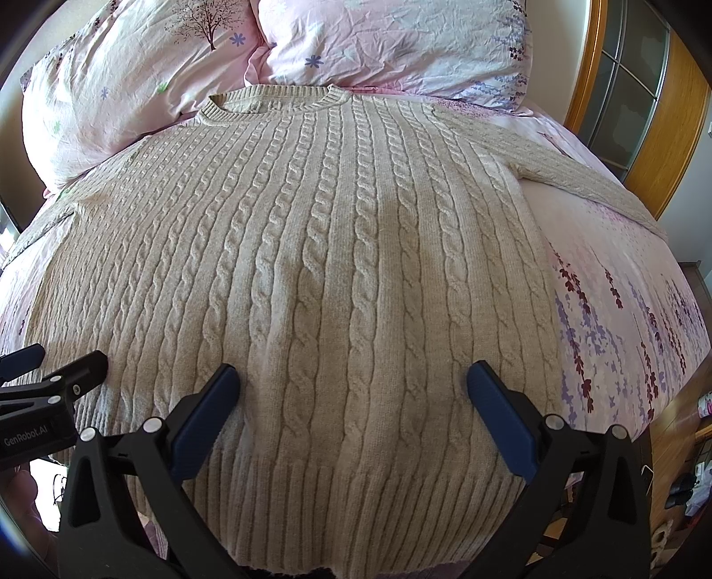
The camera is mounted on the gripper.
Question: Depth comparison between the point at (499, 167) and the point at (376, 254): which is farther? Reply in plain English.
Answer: Probably the point at (499, 167).

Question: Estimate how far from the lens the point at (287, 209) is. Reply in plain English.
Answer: About 6.7 in from the camera.

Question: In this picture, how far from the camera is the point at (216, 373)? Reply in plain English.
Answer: It's about 3.8 in away.

